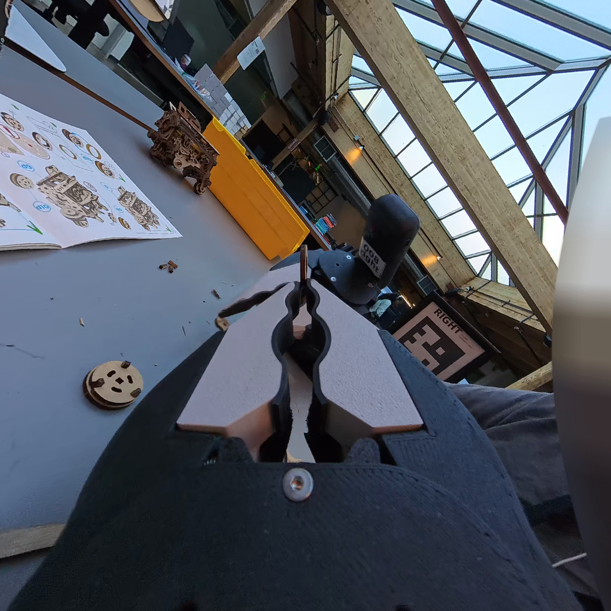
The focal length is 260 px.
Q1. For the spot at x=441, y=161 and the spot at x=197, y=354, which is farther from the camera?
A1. The spot at x=441, y=161 is the more distant one.

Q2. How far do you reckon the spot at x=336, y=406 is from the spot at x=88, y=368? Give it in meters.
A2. Somewhere around 0.13 metres.

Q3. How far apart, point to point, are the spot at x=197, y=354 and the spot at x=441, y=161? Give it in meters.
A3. ~4.71 metres

